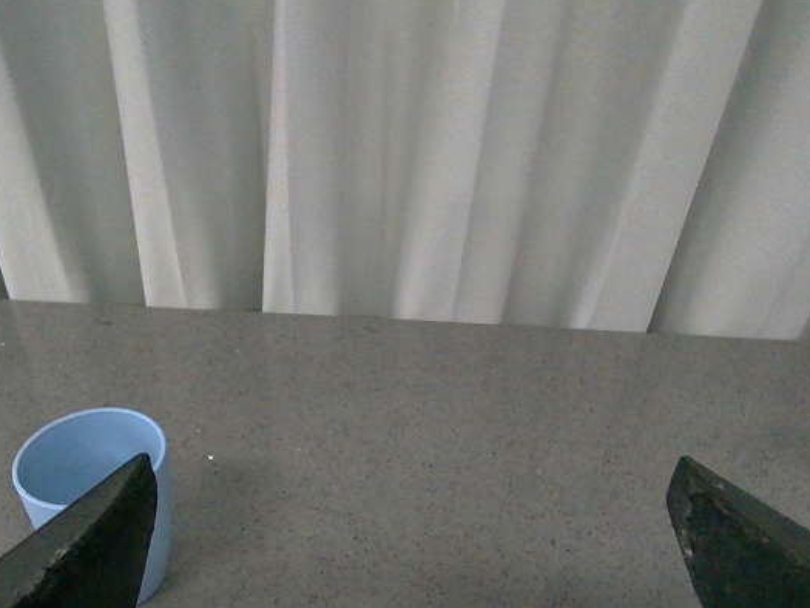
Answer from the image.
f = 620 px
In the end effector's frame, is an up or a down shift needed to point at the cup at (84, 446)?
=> It's down in the gripper's frame.
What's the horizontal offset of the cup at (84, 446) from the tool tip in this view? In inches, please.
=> Close to 6.5 inches left.
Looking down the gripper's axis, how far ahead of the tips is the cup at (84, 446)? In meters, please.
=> Around 0.209 meters forward.
